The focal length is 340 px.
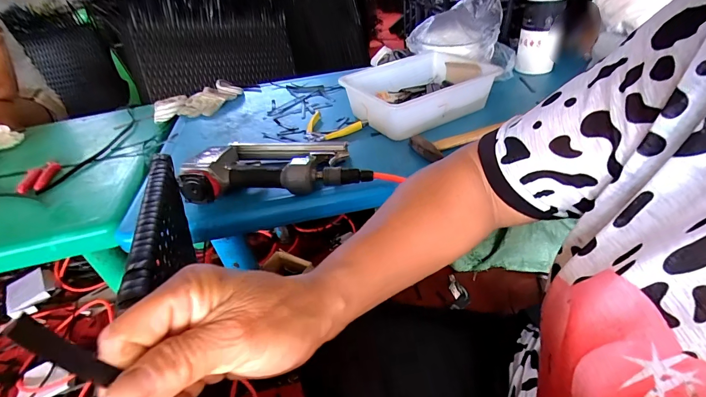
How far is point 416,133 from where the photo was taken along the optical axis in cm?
64.7

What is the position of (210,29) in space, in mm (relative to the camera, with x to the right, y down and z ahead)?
(-617, -731, 1496)

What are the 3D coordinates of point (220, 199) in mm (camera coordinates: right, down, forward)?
(-201, 1, 525)

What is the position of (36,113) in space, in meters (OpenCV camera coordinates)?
(-1.195, -0.320, 1.301)

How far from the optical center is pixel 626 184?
202 millimetres

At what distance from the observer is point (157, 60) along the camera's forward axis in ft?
4.469

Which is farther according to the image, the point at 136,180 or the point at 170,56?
the point at 170,56

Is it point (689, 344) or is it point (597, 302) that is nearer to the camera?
point (689, 344)

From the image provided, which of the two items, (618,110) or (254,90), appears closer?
(618,110)

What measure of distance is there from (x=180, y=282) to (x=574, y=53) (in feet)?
3.322

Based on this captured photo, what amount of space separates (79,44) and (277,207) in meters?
2.437

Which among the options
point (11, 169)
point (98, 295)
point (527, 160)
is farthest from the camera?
point (98, 295)

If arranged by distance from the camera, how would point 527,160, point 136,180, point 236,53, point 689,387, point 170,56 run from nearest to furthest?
1. point 689,387
2. point 527,160
3. point 136,180
4. point 170,56
5. point 236,53

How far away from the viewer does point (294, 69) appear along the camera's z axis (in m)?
1.767

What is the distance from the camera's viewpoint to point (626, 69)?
199mm

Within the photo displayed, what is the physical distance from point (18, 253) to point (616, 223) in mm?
735

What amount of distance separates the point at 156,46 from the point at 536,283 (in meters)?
1.576

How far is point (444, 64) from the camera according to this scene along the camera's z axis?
799mm

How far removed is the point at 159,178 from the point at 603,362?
401mm

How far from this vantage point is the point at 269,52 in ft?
5.446

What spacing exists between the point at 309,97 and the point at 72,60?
222.2cm

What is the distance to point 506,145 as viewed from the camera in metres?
0.260

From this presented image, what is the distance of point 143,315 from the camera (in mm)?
150
